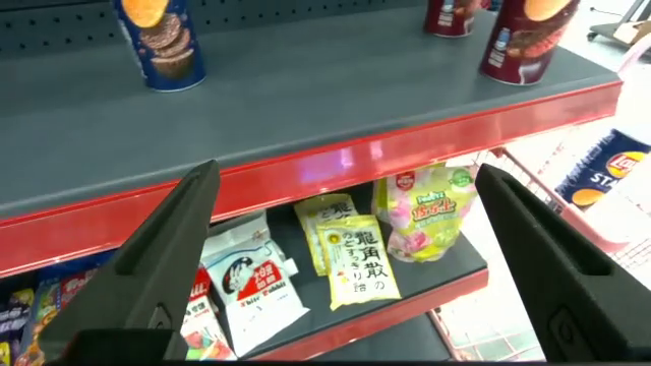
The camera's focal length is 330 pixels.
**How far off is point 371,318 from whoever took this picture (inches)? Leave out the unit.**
24.0

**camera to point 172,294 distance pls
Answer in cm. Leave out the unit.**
8.9

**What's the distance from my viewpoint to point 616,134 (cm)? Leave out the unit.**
51.1

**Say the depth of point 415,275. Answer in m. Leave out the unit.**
0.656

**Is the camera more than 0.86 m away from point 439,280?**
Nope.

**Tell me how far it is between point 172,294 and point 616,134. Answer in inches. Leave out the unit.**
25.9

